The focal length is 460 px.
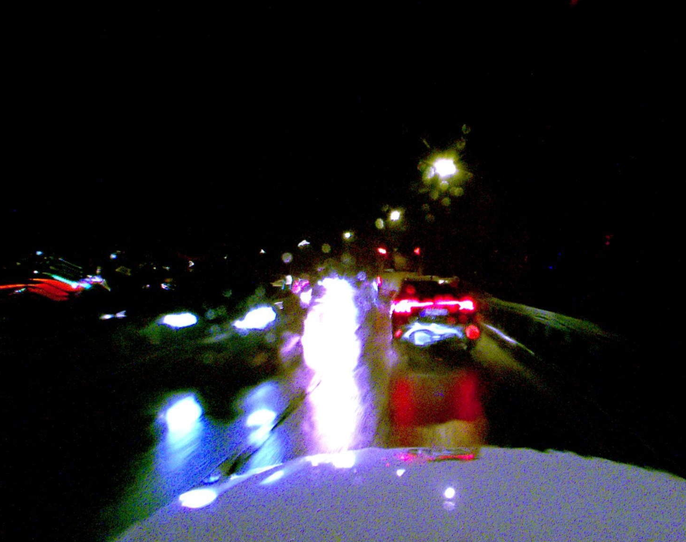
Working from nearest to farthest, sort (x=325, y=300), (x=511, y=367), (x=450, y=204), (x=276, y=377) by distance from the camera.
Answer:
1. (x=511, y=367)
2. (x=276, y=377)
3. (x=325, y=300)
4. (x=450, y=204)

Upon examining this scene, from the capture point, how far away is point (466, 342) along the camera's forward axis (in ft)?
26.6

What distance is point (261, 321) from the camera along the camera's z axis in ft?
31.6

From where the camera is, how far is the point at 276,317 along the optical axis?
9.70 m

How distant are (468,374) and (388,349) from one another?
5.39 ft

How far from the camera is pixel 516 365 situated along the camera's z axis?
23.3ft

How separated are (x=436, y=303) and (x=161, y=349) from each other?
20.7ft

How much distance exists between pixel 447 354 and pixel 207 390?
448cm

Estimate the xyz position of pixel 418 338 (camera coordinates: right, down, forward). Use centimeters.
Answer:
(137, 119, 814)

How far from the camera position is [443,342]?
8090 mm

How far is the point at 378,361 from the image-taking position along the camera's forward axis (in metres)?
8.14

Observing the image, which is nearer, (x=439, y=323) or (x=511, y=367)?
(x=511, y=367)

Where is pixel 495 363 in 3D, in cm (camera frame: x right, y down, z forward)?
(263, 157, 753)

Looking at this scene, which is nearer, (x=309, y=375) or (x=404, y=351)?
(x=309, y=375)

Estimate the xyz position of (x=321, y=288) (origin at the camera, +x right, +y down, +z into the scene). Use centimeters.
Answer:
(-91, 84, 2333)

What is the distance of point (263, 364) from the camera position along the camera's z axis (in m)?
9.05

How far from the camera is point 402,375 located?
297 inches

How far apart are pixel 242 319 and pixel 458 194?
31.1 m

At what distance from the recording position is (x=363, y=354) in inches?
349

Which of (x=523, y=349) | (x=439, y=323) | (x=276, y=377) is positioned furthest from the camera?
(x=523, y=349)

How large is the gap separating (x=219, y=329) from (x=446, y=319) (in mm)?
4128

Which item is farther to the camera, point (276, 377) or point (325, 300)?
point (325, 300)

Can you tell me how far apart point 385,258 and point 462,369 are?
57.4ft
